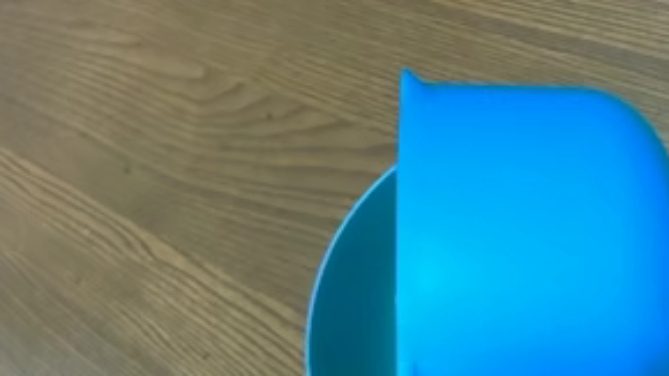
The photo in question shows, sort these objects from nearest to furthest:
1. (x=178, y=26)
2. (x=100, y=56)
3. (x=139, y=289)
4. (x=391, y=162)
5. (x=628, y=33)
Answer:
(x=628, y=33) < (x=391, y=162) < (x=139, y=289) < (x=178, y=26) < (x=100, y=56)

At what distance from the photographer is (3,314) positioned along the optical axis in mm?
596

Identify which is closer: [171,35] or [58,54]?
[171,35]

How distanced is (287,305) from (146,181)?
164 millimetres

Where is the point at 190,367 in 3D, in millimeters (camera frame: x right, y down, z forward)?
(-90, 115, 482)

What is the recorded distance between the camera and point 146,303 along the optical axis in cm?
52.0

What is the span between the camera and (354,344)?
1.090 ft

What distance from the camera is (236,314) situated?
0.476 metres

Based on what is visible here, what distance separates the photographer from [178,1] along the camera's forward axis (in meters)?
0.604

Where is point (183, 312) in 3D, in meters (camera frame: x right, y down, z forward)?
(-0.097, 0.082, 0.500)

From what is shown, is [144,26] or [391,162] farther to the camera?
[144,26]

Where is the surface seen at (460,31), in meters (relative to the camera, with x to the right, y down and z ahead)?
(0.077, -0.094, 0.456)

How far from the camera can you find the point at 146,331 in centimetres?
51.2

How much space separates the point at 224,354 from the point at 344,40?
8.49 inches

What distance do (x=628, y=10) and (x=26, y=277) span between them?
0.468 metres

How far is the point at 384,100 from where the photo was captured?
1.540ft

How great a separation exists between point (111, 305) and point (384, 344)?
0.261 meters

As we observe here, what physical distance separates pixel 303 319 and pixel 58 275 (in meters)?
0.224

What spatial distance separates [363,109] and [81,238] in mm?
242

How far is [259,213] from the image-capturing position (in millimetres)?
493

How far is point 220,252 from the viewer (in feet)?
1.641

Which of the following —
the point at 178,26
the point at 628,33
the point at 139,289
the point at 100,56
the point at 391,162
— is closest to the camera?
the point at 628,33

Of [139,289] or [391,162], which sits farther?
[139,289]
